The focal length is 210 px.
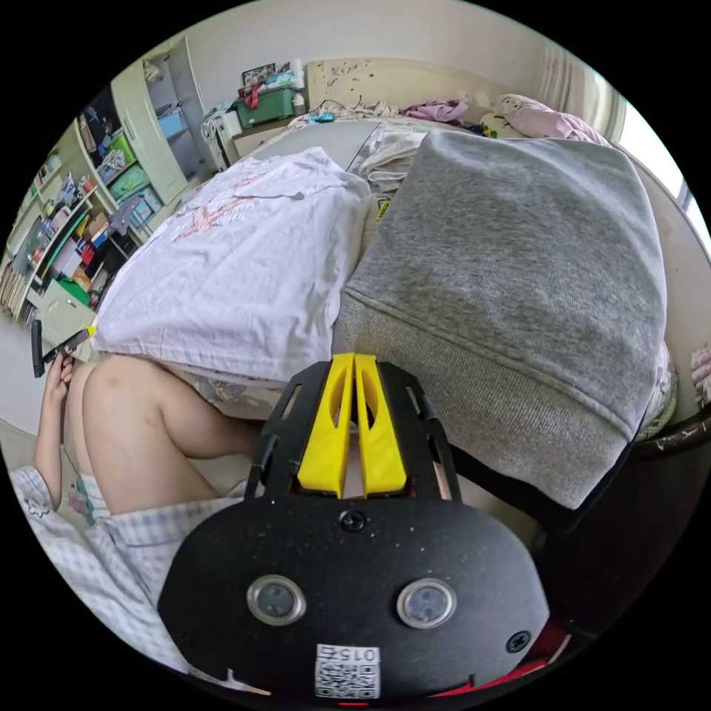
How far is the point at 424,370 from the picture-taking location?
14.5 centimetres

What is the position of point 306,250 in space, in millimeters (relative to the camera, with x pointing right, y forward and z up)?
(-66, 268, 153)

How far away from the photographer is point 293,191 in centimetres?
34.6

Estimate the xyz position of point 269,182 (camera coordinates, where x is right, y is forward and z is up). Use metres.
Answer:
(-0.208, 0.387, 0.441)

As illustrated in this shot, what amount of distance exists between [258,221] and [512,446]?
0.456m

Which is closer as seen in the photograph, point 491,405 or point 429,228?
point 491,405

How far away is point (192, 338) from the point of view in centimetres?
23.4

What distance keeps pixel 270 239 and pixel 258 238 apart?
0.028m

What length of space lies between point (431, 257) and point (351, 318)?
0.089m

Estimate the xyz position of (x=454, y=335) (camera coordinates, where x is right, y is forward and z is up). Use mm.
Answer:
(68, 130, 15)

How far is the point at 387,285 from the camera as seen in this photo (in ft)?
0.577

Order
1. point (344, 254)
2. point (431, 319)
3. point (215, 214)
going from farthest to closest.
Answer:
point (215, 214) → point (344, 254) → point (431, 319)

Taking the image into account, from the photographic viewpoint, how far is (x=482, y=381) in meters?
0.114

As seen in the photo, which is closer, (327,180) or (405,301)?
(405,301)

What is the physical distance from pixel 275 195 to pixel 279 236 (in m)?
0.176

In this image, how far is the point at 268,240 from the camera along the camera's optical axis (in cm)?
28.4

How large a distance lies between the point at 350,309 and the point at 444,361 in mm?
99

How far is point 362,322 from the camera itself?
183 mm

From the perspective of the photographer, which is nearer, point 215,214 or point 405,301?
point 405,301

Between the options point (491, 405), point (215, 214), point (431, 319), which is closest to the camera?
point (491, 405)

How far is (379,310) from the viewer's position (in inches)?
6.89

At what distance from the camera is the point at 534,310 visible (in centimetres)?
9.3

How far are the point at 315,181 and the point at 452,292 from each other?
0.444 m
